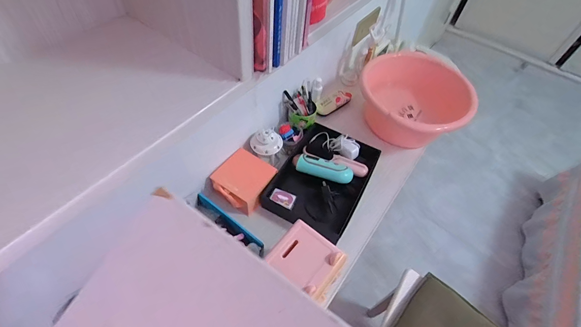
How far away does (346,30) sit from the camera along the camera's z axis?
3.267ft

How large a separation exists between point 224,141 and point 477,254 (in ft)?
4.76

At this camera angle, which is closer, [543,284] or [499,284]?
[543,284]

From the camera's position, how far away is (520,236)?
1.58 meters

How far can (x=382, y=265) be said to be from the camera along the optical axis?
4.684ft

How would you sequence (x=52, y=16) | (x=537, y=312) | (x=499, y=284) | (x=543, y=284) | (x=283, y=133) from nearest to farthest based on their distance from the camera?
(x=52, y=16) → (x=283, y=133) → (x=537, y=312) → (x=543, y=284) → (x=499, y=284)

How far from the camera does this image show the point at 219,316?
0.22 m

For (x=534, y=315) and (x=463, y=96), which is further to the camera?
(x=534, y=315)

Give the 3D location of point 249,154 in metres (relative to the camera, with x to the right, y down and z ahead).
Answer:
(-0.108, -0.025, 0.793)

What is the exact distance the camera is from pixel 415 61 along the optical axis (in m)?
0.99

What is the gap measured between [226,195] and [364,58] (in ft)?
2.25

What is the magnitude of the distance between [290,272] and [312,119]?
0.52 metres

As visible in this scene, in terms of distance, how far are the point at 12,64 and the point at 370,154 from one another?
75.6cm

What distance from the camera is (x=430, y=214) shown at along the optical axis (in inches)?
64.43

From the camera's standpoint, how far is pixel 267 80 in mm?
788

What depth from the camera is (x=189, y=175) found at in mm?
720

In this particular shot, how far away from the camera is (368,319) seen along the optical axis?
4.142 feet

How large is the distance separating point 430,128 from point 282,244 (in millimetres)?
543

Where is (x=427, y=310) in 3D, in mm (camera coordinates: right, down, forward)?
(431, 463, 946)

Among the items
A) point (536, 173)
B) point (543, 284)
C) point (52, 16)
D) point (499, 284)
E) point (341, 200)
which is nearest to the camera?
point (52, 16)

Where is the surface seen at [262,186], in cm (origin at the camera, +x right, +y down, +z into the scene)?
(-7.3, 6.0, 78.2)

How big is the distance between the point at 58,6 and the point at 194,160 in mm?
428

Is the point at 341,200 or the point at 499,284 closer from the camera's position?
the point at 341,200
